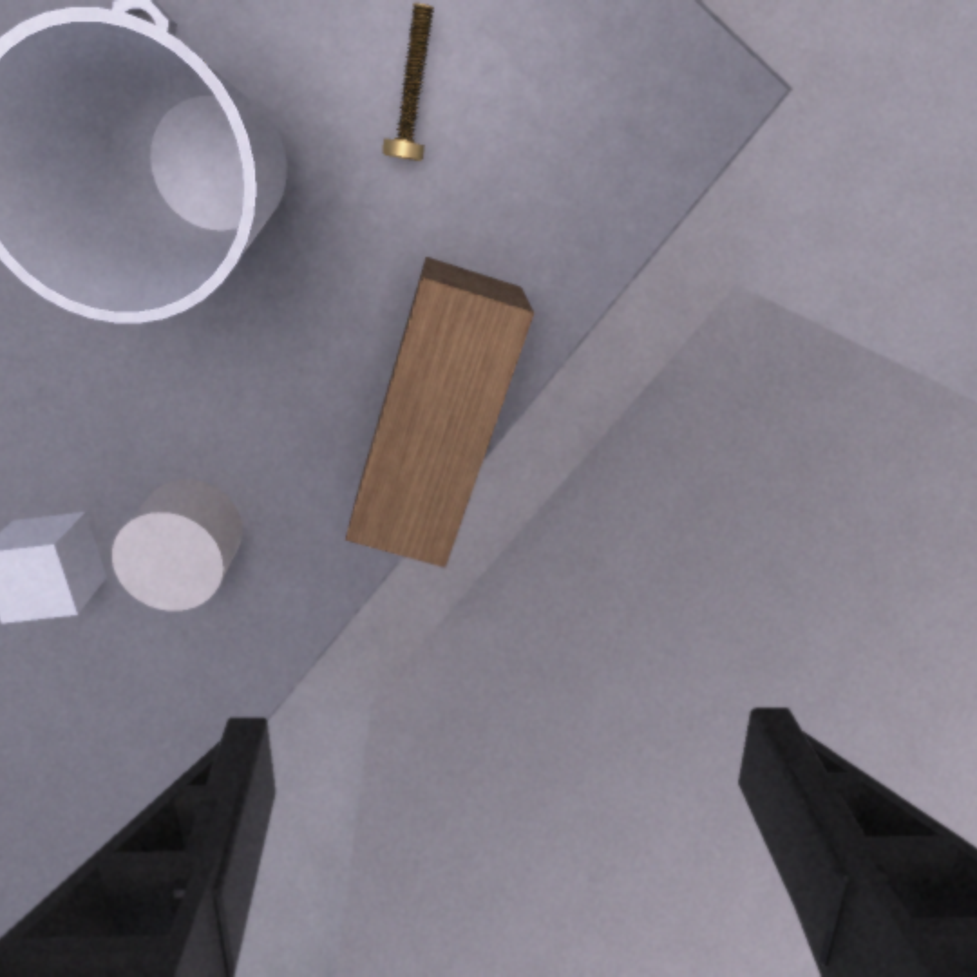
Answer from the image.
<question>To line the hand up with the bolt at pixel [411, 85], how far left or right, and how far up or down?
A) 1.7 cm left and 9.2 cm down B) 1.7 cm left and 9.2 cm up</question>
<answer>B) 1.7 cm left and 9.2 cm up</answer>
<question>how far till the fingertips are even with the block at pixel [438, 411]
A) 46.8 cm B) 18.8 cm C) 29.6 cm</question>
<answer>B) 18.8 cm</answer>
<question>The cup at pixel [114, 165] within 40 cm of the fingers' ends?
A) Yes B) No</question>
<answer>A) Yes</answer>
